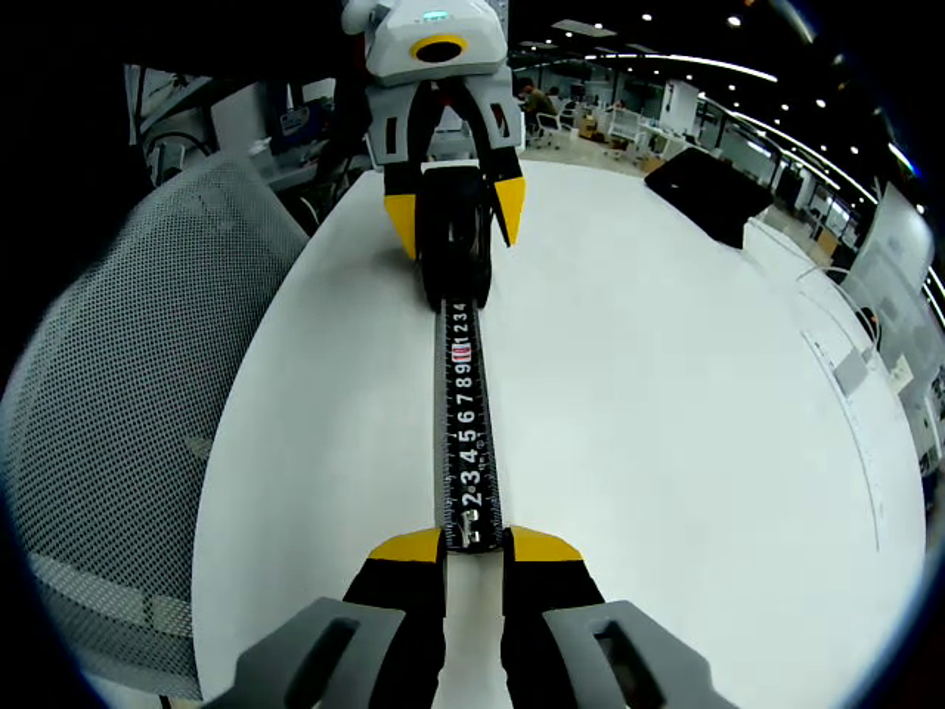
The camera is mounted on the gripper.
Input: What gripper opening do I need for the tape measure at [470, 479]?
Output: around 0.9 inches
